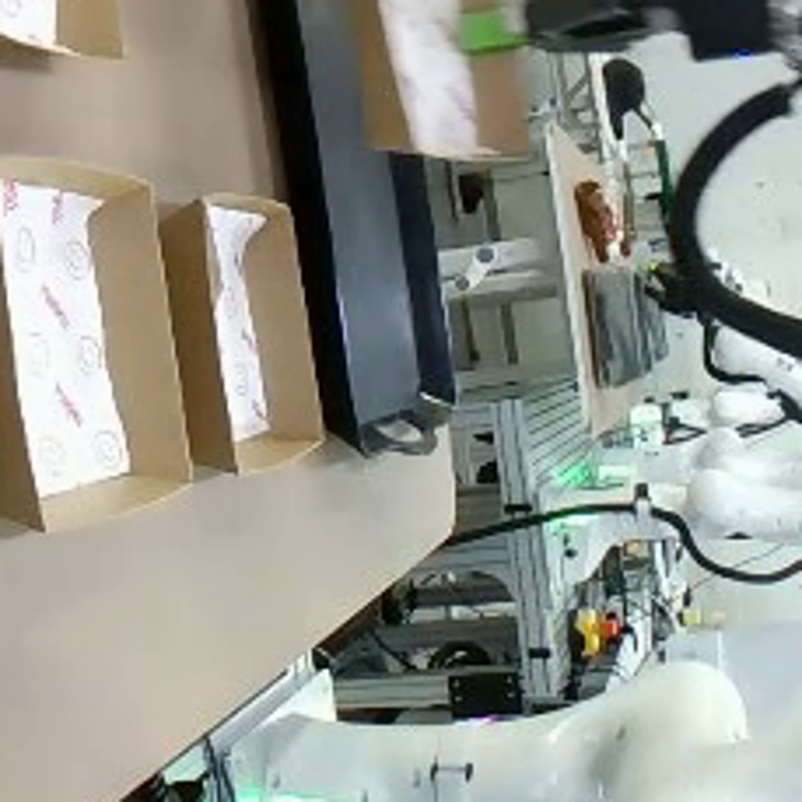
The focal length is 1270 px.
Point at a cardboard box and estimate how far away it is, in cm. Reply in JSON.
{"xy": [271, 271], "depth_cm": 77.2}
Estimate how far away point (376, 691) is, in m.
2.658
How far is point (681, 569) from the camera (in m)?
3.062
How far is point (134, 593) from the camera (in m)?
0.583
